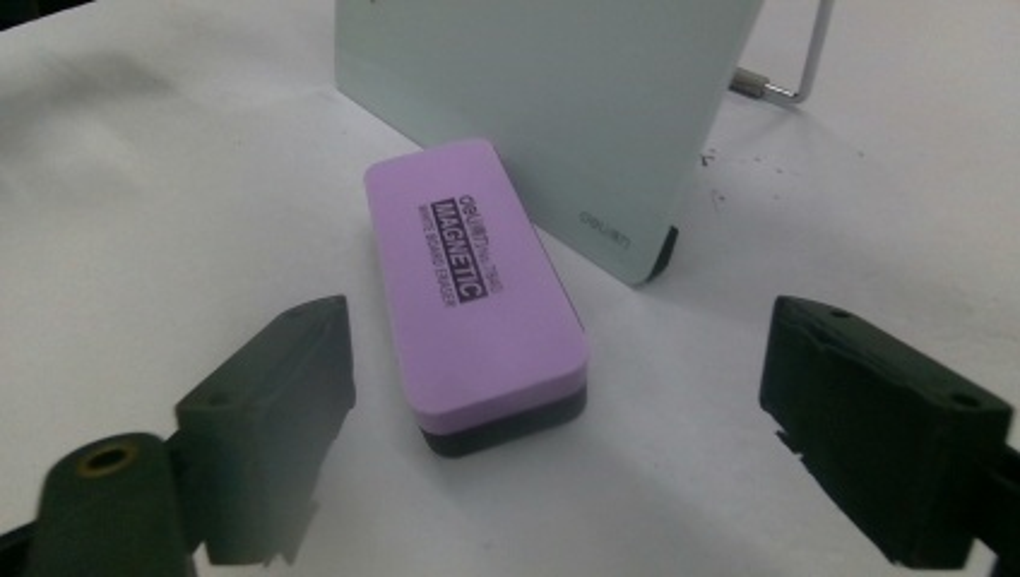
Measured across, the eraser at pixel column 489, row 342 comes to five centimetres.
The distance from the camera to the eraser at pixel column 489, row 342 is fourteen centimetres.
